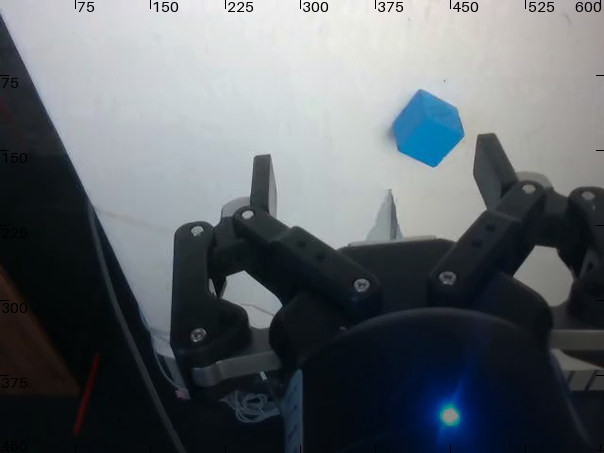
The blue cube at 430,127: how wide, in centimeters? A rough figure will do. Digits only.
7

